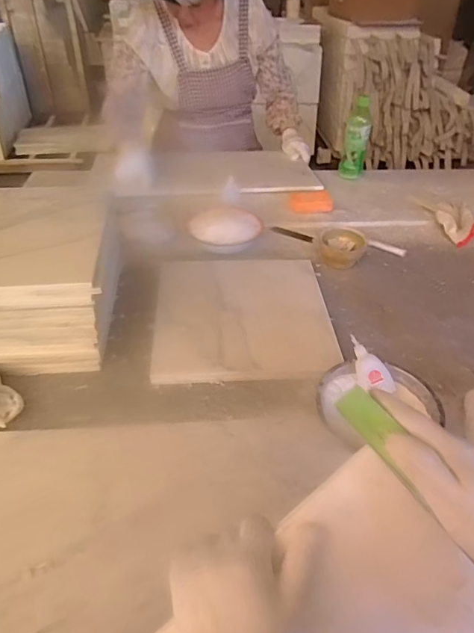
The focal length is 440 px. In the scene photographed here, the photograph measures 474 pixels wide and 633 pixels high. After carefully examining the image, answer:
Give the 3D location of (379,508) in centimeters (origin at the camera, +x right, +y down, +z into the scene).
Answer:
(11.7, 15.8, 36.1)

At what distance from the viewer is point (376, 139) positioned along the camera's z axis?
267.0 centimetres

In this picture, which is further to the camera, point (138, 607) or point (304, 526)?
point (138, 607)

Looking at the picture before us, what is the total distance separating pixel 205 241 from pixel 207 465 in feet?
1.516

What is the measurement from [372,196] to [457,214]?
0.698 feet

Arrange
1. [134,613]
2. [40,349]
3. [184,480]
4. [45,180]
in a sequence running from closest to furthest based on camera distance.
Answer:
1. [134,613]
2. [184,480]
3. [40,349]
4. [45,180]

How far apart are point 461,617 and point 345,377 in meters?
0.308

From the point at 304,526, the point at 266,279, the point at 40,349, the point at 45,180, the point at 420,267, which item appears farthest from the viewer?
the point at 45,180

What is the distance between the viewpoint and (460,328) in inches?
31.20

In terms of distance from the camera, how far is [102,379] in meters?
0.675

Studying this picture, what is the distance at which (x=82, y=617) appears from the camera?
443 millimetres

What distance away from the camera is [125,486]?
0.546 metres

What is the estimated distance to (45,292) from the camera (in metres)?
0.607

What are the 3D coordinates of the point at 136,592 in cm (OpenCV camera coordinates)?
(-10.5, 29.0, 46.2)

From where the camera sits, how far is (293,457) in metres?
0.583

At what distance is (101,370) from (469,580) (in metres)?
0.536

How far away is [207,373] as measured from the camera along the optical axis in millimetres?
680

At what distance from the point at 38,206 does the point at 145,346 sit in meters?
0.297

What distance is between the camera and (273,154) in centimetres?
131.0

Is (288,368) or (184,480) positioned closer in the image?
(184,480)

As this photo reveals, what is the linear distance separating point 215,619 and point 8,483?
1.111ft

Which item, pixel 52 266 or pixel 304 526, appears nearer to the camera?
pixel 304 526

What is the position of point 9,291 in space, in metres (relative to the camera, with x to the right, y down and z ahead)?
(-0.305, -0.034, 0.597)
